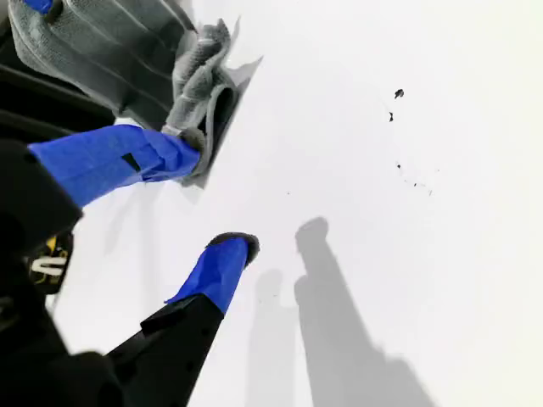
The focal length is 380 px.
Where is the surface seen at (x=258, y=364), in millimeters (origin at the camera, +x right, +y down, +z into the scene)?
(-6, 64, 153)

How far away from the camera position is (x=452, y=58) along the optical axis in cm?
11.3

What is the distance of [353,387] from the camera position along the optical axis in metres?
0.115

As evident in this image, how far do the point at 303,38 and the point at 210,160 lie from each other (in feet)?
0.291

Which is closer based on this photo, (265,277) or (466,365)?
(466,365)

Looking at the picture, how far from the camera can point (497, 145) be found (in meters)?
0.097

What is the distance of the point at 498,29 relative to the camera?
0.103 metres

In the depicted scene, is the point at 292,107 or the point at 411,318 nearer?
the point at 411,318

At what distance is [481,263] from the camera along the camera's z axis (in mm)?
94

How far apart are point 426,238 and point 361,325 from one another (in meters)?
0.034

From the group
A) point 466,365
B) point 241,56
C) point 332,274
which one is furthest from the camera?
point 241,56

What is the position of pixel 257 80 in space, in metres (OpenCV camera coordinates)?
(-0.009, -0.067, 0.212)

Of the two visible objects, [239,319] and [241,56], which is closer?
[239,319]

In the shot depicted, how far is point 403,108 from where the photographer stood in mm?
124

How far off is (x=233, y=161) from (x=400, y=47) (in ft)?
0.353

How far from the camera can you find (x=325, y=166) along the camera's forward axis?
0.485 ft

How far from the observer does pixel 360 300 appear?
12.1 centimetres

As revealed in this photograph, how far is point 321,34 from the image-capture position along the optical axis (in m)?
0.171

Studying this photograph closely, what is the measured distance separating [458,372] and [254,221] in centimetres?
10.7

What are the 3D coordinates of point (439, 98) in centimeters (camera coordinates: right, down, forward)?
(4.9, -3.1, 11.4)

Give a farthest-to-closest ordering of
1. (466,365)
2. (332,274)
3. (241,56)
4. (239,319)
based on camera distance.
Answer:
(241,56) → (239,319) → (332,274) → (466,365)

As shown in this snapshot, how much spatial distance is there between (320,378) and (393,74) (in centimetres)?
10.4

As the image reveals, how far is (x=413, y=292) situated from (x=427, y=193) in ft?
0.092
